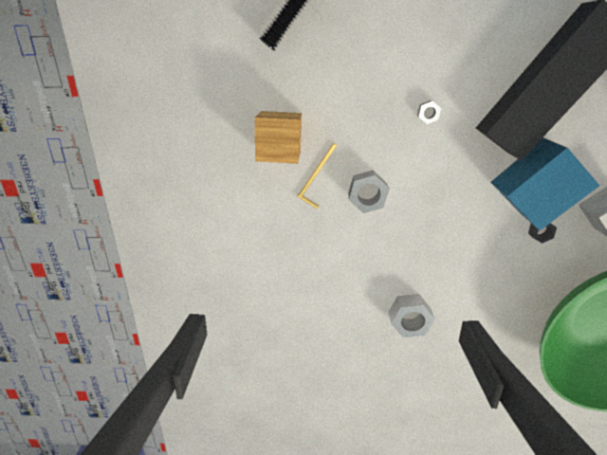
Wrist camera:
How much distance separates the camera from the hex key at x=314, y=175? Tell me briefly. -> 35.9 centimetres or so.
Measure how far the hex key at x=314, y=175 and the block at x=545, y=183 are from each other. Tell me briefly. -> That's roughly 19.0 centimetres.
For this image, is the cube at x=278, y=136 less than 80 centimetres away from the camera? Answer yes or no. -> yes
Which has the lower depth value, pixel x=335, y=297 or pixel x=334, y=49? Tell me briefly. -> Pixel x=334, y=49 is nearer.
By how much does the camera's distance to pixel x=54, y=438 exceed its distance to pixel x=555, y=298? Tell me briefly. -> Something like 117.4 centimetres.
What is the distance between pixel x=335, y=297 and the nut at x=373, y=201, measured point to point? Tell me briefly. -> roughly 11.7 centimetres
Which object lies further away from the lens, pixel x=32, y=382 or pixel x=266, y=66? Tell me briefly. -> Pixel x=32, y=382, I'd say.
